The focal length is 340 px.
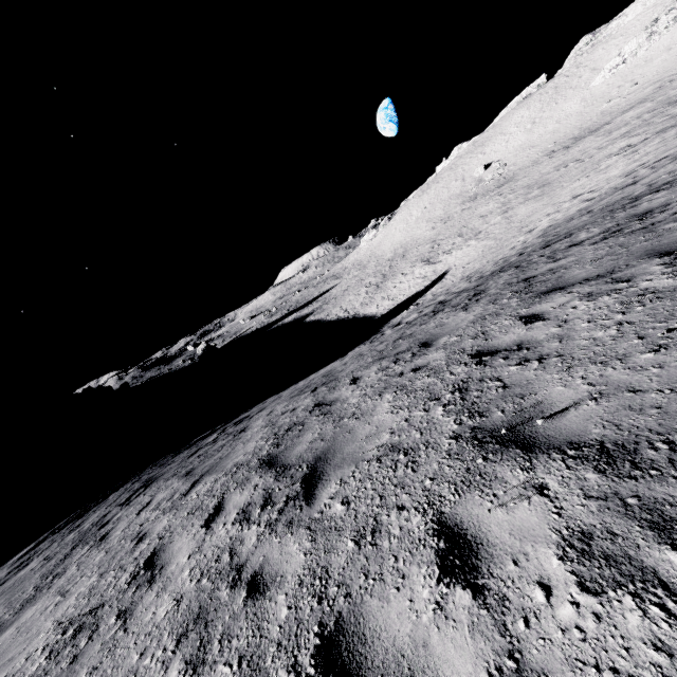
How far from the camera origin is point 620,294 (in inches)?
174

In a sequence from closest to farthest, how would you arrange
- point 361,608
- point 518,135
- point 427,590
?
1. point 427,590
2. point 361,608
3. point 518,135

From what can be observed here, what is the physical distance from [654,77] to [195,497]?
62150 millimetres

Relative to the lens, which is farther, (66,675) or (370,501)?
(66,675)

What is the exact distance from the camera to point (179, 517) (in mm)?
5895

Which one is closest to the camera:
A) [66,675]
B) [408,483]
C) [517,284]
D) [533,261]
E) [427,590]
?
[427,590]

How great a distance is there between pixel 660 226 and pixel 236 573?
8742 mm

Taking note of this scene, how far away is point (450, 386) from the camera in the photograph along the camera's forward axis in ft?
15.5

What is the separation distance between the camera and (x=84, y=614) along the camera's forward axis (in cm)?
465

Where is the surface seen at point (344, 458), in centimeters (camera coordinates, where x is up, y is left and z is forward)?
(-160, -8, 452)

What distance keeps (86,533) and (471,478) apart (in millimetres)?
10736

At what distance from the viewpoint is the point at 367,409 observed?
18.9ft

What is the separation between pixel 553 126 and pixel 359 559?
2728 inches

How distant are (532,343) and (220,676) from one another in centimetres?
476

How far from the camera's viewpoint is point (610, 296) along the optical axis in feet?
14.8

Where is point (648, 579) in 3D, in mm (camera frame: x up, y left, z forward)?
(-1198, -1546, 1686)

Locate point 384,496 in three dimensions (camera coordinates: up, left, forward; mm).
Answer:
(-1565, -455, 3350)

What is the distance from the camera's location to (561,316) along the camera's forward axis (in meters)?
4.83

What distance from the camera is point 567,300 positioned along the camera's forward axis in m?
5.17

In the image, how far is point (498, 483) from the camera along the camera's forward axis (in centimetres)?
270

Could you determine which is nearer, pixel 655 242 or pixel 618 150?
pixel 655 242

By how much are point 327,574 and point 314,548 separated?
391 mm

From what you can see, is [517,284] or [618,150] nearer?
[517,284]
